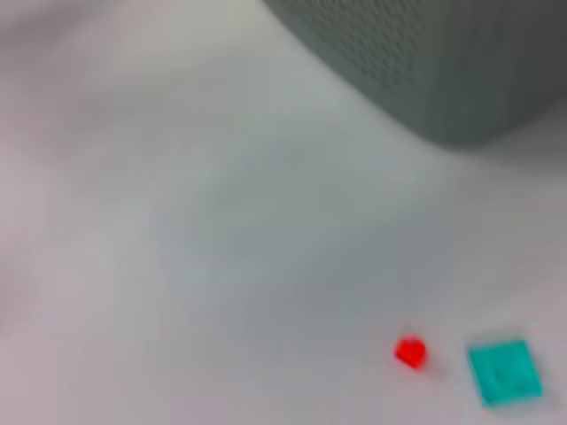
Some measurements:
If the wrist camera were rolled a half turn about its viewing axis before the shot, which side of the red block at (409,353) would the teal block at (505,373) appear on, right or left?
left
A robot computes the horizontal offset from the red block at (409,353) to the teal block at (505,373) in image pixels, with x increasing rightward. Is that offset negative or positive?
positive
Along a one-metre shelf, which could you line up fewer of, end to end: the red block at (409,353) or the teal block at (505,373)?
the teal block
